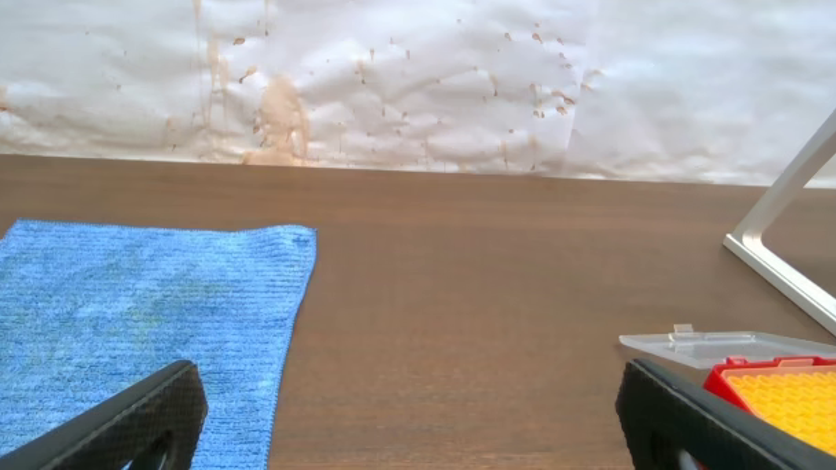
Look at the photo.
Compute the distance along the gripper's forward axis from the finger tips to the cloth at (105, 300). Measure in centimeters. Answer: 20.7
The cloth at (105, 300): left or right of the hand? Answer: left
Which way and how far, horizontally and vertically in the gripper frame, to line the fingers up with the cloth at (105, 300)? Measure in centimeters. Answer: 25.4 to the left and 14.2 down
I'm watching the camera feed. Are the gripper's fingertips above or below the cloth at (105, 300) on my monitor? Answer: below
